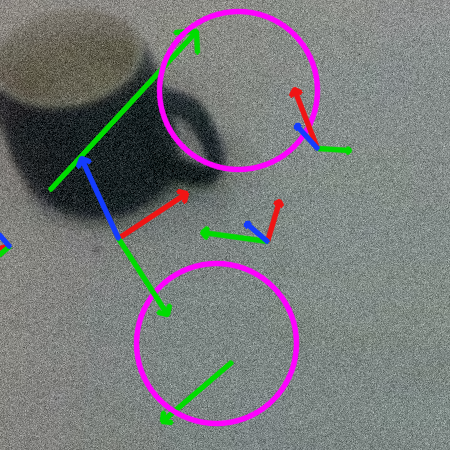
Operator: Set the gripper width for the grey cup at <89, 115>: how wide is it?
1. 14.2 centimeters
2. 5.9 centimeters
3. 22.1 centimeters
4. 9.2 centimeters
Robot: 4
